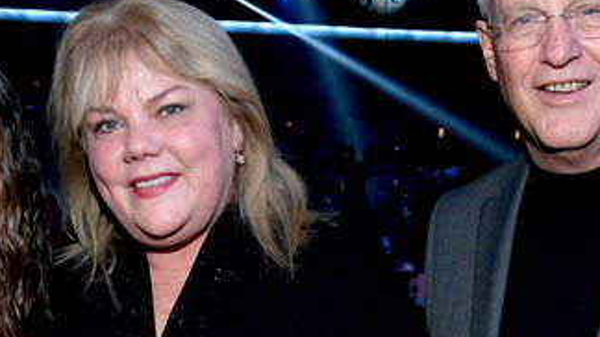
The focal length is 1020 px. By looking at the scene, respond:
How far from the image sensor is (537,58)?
1.69 meters

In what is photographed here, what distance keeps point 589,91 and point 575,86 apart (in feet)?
0.08

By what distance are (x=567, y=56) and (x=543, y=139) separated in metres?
0.15

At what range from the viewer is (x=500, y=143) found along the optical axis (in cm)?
1653

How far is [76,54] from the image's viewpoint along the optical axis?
171cm

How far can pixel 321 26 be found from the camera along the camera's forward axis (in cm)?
1510

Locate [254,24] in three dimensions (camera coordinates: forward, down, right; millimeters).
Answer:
(14720, -2037, -640)

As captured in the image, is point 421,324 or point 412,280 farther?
point 412,280

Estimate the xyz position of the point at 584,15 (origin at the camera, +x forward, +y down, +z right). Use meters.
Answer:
(1.69, -0.25, 0.47)

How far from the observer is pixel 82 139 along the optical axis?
1752mm

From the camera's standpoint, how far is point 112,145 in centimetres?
165

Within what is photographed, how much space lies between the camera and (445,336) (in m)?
1.83

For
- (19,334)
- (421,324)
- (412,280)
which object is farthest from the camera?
(412,280)

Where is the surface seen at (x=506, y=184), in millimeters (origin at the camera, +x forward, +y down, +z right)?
(1891, 30, 387)

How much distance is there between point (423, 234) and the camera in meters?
6.50

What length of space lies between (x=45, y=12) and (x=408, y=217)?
23.5 feet

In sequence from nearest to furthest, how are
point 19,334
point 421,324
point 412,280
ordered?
point 421,324 < point 19,334 < point 412,280

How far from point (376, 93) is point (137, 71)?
1489 cm

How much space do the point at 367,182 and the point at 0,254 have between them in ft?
25.3

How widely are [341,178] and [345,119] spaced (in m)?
6.84

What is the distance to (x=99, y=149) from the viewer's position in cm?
167

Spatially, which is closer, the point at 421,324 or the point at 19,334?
the point at 421,324

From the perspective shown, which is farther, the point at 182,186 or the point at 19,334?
the point at 19,334
